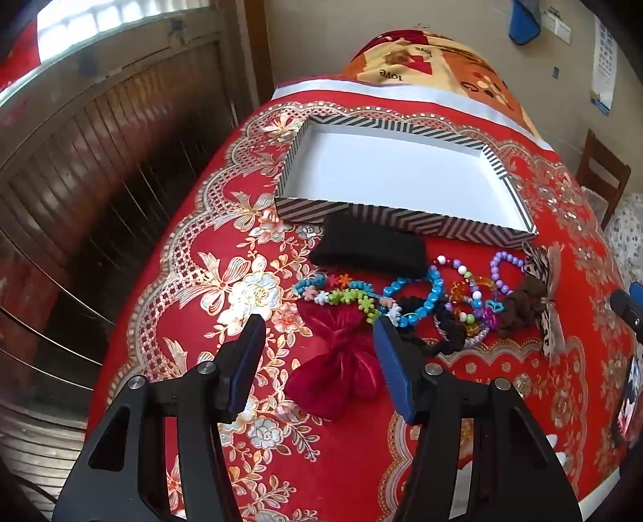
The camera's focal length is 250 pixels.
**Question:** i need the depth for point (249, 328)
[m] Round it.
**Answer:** Relative to the camera, point (249, 328) sits at a depth of 0.10 m.

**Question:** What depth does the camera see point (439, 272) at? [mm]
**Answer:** The z-distance from the camera to point (439, 272) is 232 mm.

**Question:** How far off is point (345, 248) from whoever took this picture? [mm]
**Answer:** In this image, the depth of point (345, 248) is roughly 217 mm.

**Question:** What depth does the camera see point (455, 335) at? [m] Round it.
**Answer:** Seen from the camera, point (455, 335) lies at a depth of 0.16 m.

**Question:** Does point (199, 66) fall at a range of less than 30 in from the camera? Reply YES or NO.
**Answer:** YES

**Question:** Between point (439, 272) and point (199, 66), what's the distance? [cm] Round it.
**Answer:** A straight line from point (439, 272) to point (199, 66) would be 62 cm long.

